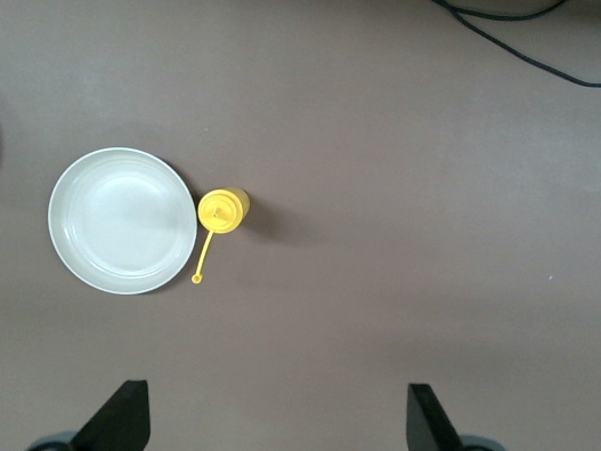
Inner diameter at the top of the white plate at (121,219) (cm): 18.5 centimetres
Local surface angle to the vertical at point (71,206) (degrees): 66°
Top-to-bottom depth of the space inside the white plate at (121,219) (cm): 1.9 centimetres
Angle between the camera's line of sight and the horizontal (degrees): 84°
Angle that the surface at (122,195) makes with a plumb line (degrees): 89°
